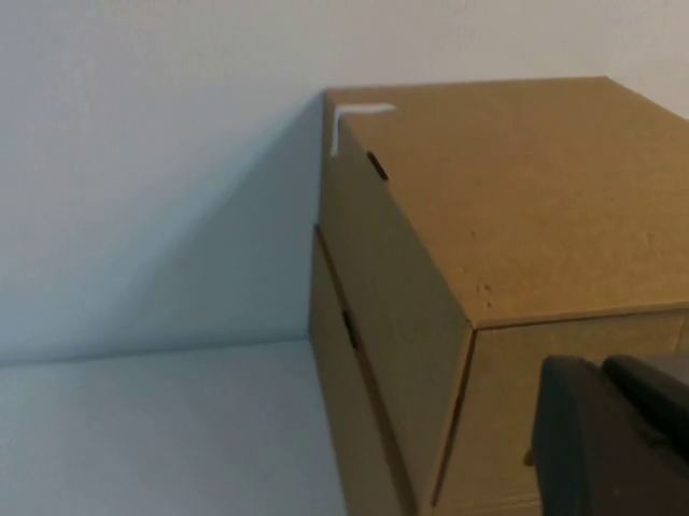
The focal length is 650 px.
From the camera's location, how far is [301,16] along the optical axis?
470mm

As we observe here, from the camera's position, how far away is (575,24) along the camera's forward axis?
51.9cm

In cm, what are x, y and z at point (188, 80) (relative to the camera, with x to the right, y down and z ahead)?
(-10.8, -13.6, 47.8)

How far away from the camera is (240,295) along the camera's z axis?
59.1 cm

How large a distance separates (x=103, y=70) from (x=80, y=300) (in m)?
0.201

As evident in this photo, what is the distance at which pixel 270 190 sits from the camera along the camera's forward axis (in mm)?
541

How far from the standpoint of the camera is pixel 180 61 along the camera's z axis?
0.469m

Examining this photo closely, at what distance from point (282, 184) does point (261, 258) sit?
0.243 ft

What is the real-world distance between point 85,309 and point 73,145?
150mm

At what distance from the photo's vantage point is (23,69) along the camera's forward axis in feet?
1.474

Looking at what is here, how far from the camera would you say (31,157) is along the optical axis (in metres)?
0.483

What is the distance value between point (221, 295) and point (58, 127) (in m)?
0.194

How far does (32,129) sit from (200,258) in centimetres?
16.3

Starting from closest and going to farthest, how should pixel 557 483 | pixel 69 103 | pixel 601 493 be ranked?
pixel 601 493, pixel 557 483, pixel 69 103

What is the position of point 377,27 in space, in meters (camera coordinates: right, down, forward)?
(0.029, -0.177, 0.485)

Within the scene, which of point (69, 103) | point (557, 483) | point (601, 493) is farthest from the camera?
point (69, 103)

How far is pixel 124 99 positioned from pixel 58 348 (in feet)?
0.783

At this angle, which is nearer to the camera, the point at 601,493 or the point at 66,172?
the point at 601,493

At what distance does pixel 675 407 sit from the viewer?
93 millimetres

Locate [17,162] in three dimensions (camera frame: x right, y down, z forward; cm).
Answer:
(-23.4, -7.6, 48.3)

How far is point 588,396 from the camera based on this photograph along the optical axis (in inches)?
3.83

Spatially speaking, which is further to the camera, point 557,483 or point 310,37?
point 310,37

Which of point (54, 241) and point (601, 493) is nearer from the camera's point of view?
point (601, 493)
